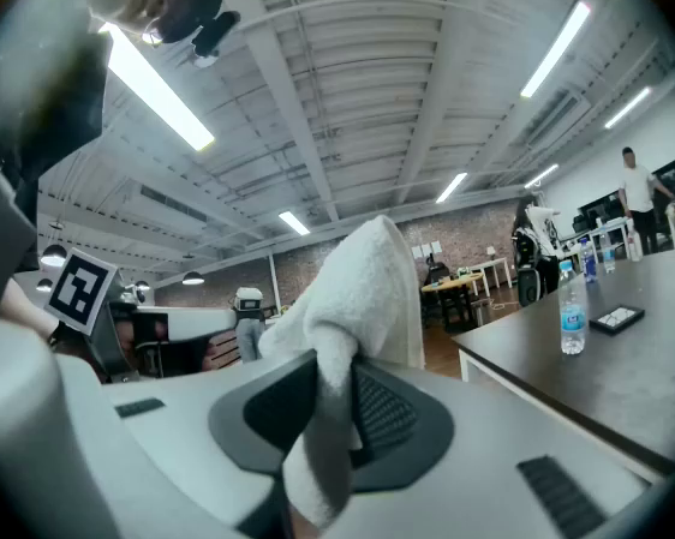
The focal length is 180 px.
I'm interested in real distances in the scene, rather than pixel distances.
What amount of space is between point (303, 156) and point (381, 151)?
1.42 meters

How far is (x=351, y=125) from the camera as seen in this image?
1937mm

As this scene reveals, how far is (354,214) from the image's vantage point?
15.491ft

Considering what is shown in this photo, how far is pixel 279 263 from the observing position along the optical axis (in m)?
4.73

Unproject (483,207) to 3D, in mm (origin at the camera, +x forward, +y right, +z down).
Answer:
(4198, 4177, -1742)

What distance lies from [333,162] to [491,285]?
16.554 ft

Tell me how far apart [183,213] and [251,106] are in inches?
79.96

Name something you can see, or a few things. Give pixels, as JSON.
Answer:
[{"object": "white terry cloth", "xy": [356, 291]}]

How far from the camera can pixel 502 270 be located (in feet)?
13.23

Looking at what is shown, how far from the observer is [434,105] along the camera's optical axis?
147.4cm

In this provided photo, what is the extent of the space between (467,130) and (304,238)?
422.0 centimetres

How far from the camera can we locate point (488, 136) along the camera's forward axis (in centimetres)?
226.4

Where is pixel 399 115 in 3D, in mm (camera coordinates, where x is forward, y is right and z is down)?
(1853, 812, -1998)

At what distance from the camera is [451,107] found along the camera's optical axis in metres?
1.70

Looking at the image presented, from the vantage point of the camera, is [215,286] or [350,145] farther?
[215,286]

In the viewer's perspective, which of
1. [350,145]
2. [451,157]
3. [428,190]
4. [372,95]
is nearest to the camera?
[372,95]

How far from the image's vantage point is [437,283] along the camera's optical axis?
261.5cm

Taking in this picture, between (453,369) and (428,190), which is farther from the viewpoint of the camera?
(428,190)
